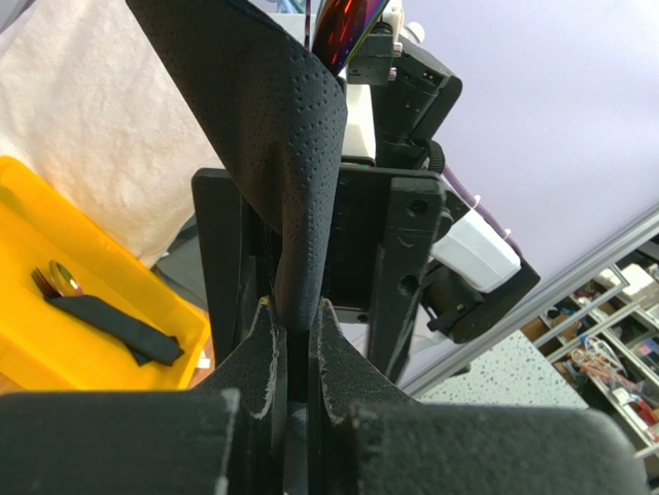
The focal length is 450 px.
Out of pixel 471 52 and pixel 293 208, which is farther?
pixel 471 52

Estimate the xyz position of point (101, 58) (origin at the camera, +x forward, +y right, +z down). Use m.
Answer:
(0.552, -0.293, -0.243)

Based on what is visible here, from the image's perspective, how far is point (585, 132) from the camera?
2.565 feet

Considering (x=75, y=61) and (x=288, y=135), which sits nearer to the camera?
(x=288, y=135)

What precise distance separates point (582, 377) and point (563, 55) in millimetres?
4500

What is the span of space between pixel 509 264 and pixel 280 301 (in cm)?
41.1

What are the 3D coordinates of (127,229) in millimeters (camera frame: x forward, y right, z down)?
(609, -286, -25)

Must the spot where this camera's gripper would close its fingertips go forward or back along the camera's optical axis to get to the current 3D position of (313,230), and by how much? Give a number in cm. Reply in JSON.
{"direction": "back", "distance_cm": 3.5}

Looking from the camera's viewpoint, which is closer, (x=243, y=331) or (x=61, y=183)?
(x=243, y=331)

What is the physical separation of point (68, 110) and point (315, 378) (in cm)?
63.6

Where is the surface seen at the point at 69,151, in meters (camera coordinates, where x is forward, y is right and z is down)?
(0.585, -0.356, -0.132)

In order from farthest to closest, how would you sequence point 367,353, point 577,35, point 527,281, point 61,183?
1. point 577,35
2. point 61,183
3. point 527,281
4. point 367,353

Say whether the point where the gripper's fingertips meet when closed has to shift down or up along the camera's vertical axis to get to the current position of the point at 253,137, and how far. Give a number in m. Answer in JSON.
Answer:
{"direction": "up", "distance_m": 0.046}

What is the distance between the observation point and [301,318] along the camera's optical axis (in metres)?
0.115

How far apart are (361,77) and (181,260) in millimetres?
534

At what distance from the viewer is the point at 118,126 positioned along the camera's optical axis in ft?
1.840

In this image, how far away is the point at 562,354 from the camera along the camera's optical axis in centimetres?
454.6

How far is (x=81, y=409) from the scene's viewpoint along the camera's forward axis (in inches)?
1.23

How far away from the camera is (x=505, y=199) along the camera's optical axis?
2.699ft

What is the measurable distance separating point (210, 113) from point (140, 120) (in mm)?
511

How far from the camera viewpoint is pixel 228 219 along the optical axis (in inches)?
7.39

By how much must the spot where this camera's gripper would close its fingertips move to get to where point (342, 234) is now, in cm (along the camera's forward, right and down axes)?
(6.0, 1.6, -2.6)

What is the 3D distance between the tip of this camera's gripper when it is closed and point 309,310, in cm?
3.0

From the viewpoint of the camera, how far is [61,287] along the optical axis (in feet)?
1.809

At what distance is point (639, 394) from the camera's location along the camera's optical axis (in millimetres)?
4126

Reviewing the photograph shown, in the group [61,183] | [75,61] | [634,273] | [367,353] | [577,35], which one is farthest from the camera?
[634,273]

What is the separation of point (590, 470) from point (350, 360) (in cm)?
6.3
